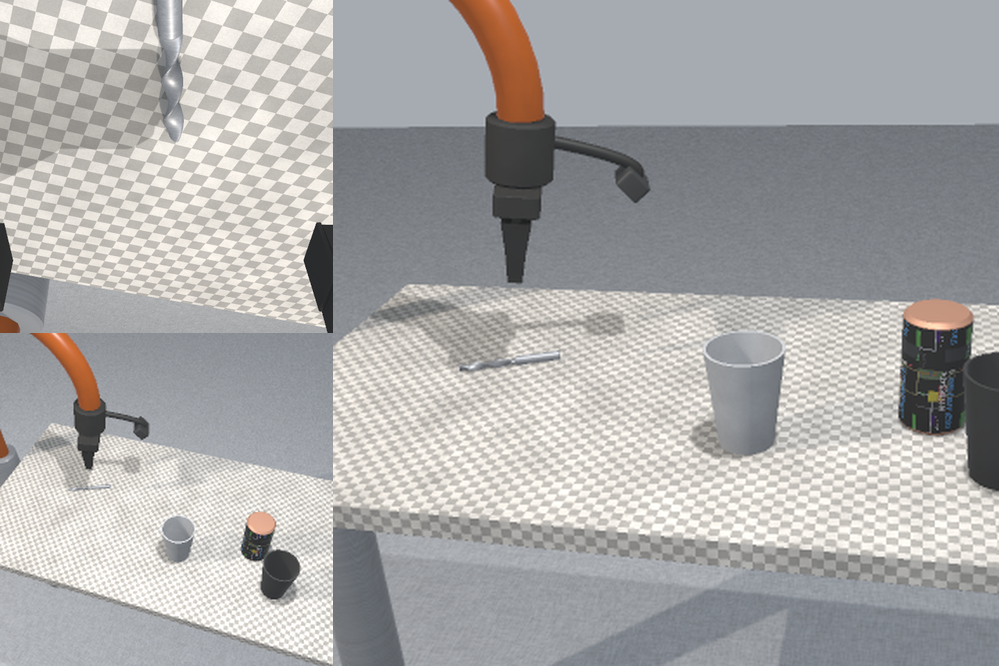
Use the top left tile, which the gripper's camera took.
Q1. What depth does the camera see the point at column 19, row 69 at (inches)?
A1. 10.1 inches

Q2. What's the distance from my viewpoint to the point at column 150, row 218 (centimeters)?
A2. 35.8 centimeters

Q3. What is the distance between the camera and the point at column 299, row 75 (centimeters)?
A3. 26.4 centimeters

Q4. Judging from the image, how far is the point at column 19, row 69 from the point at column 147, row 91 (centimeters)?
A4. 6.5 centimeters

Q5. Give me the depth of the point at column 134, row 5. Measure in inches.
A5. 9.1 inches

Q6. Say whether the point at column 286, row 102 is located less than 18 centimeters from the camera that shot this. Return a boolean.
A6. false

